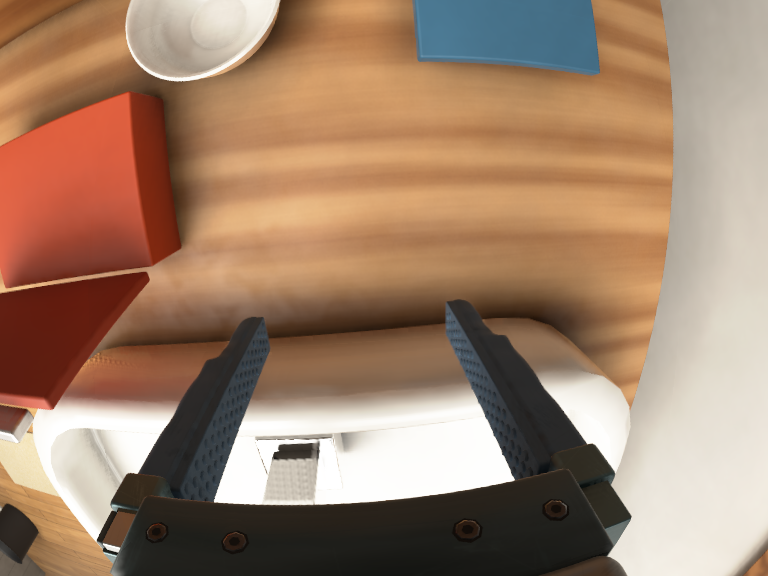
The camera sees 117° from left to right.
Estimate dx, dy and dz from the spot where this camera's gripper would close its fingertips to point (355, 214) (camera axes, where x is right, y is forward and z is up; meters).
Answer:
(-0.008, 0.103, 0.070)

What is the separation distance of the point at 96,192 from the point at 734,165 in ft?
2.760

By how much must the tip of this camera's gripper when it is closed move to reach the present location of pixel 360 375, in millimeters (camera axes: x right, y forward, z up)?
(-2, 68, -39)

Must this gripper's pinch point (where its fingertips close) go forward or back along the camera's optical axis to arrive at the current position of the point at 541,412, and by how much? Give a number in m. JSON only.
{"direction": "back", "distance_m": 0.079}

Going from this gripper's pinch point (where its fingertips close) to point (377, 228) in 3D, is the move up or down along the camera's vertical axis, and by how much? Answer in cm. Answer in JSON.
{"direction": "up", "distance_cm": 6.1}

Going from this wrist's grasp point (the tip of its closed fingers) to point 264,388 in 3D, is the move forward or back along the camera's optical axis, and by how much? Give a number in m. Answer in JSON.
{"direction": "forward", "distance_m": 0.058}

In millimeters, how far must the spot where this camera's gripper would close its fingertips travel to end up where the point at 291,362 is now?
108

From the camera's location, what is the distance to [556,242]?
0.288 metres

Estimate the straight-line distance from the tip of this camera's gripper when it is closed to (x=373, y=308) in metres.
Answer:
0.128

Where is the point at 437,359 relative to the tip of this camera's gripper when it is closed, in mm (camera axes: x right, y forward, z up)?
(48, 80, -31)

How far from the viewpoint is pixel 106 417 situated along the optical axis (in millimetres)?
200

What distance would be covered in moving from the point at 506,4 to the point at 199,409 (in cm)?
26.8

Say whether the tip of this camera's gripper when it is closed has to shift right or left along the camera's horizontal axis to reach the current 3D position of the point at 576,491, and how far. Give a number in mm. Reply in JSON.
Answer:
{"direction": "right", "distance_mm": 46}

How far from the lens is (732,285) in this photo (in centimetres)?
46.5

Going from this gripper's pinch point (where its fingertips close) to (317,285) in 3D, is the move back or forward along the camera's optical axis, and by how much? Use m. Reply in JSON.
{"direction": "forward", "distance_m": 0.119}

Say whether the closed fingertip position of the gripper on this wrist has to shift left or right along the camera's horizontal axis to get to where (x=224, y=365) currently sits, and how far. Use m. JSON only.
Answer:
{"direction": "left", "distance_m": 0.043}

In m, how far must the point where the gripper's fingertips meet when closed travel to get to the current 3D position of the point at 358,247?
0.121

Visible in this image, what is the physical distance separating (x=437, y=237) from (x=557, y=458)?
22.2 centimetres

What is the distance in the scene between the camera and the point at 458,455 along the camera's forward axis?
32.1 centimetres

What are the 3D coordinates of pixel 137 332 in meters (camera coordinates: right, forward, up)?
(-0.222, 0.287, -0.040)
